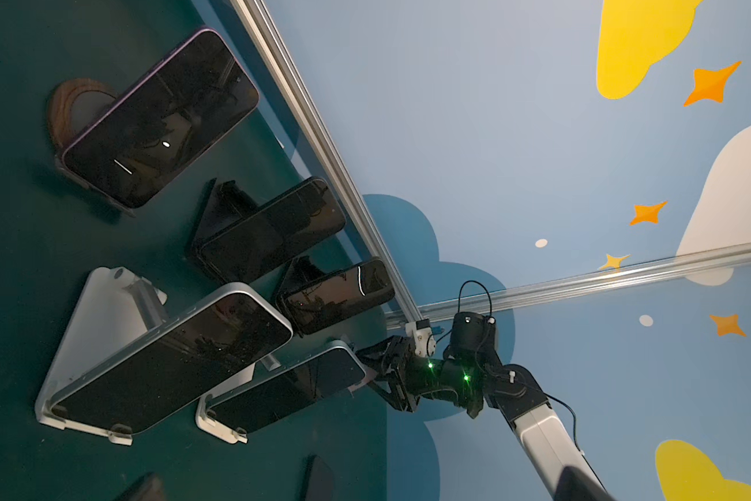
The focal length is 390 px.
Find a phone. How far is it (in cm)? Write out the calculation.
Position in the image: (196, 95)
Edge pixels: (89, 187), (236, 60)
Apparent size = sqrt((236 - 89)^2 + (187 - 60)^2) = 194 px
Real size ≈ 14.3 cm
Depth = focal length * real size / apparent size = 390 * 14.3 / 194 = 28.7 cm
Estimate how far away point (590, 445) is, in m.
0.730
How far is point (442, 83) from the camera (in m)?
0.562
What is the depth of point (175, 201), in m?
0.386
